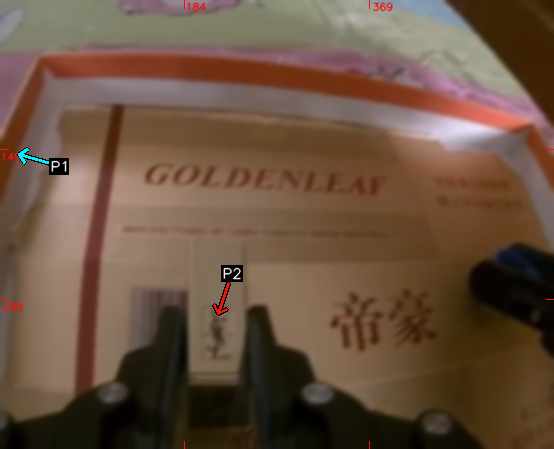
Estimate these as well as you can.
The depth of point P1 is 5 inches.
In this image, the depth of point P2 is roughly 4 inches.
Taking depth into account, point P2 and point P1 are 4 inches apart.
